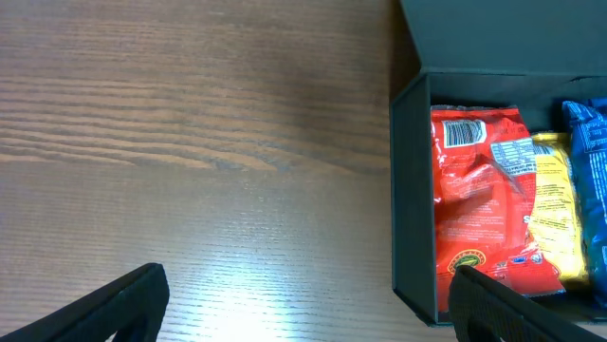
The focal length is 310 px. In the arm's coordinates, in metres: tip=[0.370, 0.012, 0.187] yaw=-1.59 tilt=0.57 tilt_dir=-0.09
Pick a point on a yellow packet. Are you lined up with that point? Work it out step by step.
Yellow packet: at (555, 224)
Going straight down, the gripper lands at: (294, 231)
Error right in the image ≈ 0.214 m
Error up in the image ≈ 0.010 m
Image right, in the arm's axes = (cos(yaw), sin(yaw)) = (cos(-1.59), sin(-1.59)) = (-0.019, -1.000)
Image up, in the arm's axes = (-sin(yaw), cos(yaw)) = (1.000, -0.019)
Move = error right × image right + error up × image up = 0.214 × (-0.019, -1.000) + 0.010 × (1.000, -0.019) = (0.006, -0.214) m
Target = tip + move = (0.370, 0.012) + (0.006, -0.214) = (0.376, -0.202) m
Length of the move = √(0.006² + (-0.214)²) = 0.214 m
Lined up (within 0.02 m)? 0.214 ≥ 0.02, so no
